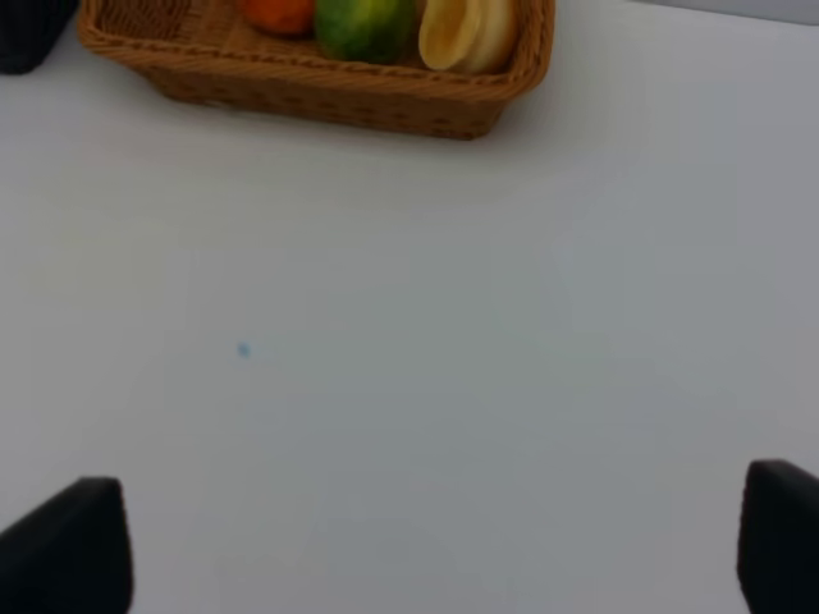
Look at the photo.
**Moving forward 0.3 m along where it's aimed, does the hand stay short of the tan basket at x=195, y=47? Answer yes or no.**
yes

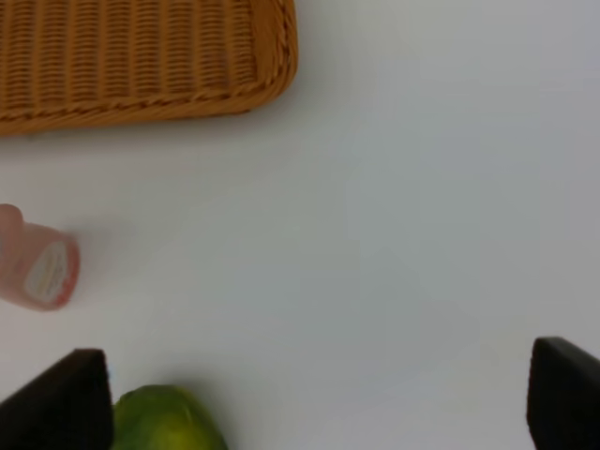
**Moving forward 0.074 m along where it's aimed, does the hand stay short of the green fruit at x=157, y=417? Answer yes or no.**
yes

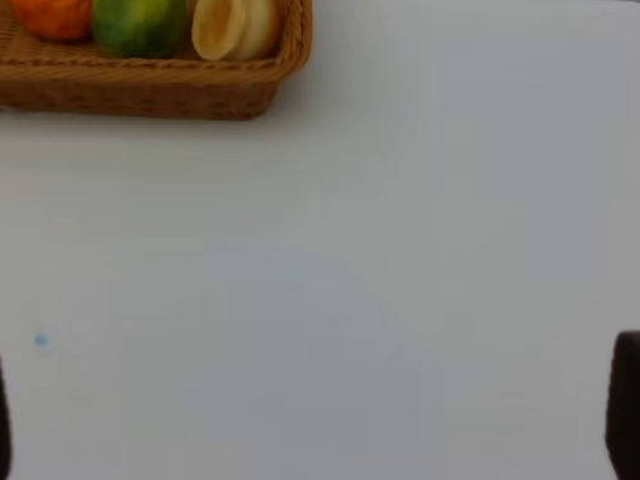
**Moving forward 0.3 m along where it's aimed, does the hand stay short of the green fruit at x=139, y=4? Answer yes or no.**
yes

